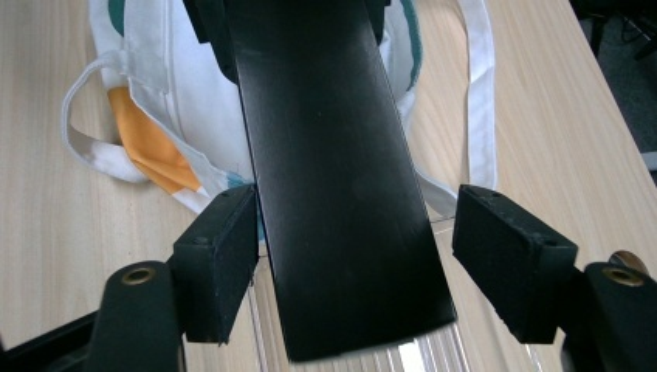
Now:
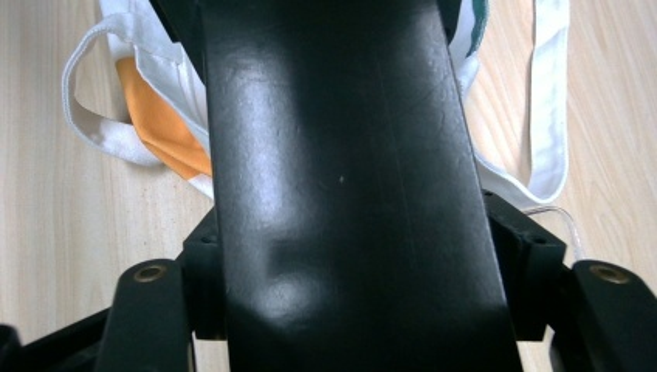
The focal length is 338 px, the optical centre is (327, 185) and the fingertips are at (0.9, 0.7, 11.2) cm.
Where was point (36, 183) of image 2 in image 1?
[24, 199]
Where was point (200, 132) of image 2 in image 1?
[189, 151]
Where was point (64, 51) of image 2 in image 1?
[55, 81]
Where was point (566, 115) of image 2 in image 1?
[495, 137]
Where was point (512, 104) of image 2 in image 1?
[453, 130]
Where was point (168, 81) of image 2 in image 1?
[156, 108]
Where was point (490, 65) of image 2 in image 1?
[433, 97]
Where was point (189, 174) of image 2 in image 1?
[174, 188]
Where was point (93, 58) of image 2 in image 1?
[83, 86]
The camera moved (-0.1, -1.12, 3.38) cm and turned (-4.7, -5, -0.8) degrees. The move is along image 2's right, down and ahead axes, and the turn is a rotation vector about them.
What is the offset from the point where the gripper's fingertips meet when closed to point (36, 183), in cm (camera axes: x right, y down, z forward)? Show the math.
Same point in image 1: (24, 199)
Lens distortion: small
Without the rotation = (24, 199) rotated by (4.7, 5, 0.8) degrees = (73, 167)
Disparity in x = 73 - 36 = 37 px
Pixels from centre = 73 - 327 = -254 px
Depth = (focal length · move right - pixels from centre · move ahead) / disparity = (338 · (-0.1) - (-254) · 3.38) / 37 = (-33.8 - (-858.52)) / 37 = 824.72 / 37 = 22.3 cm
Right of the camera ≈ -19.4 cm
Down from the camera ≈ -0.1 cm
Offset = (right, down, depth) - fingertips = (-19.4, -0.1, 22.3) - (0.9, 0.7, 11.2) = (-20.3, -0.8, 11.1) cm
Is that point where the fingertips would close? no
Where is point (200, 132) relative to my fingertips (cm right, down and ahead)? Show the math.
Same point in image 1: (189, 151)
Lens distortion: small
Without the rotation = (189, 151) rotated by (4.7, 5, 0.8) degrees = (222, 122)
Disparity in x = 222 - 200 = 22 px
Pixels from centre = 222 - 327 = -105 px
Depth = (focal length · move right - pixels from centre · move ahead) / disparity = (338 · (-0.1) - (-105) · 3.38) / 22 = (-33.8 - (-354.9)) / 22 = 321.1 / 22 = 14.6 cm
Right of the camera = (x - centre x) · depth / focal length = (200 - 327) · 14.6 / 338 = -5.5 cm
Down from the camera = (y - centre y) · depth / focal length = (132 - 185) · 14.6 / 338 = -2.3 cm
Offset = (right, down, depth) - fingertips = (-5.5, -2.3, 14.6) - (0.9, 0.7, 11.2) = (-6.4, -3.0, 3.4) cm
Is that point where the fingertips would close? no
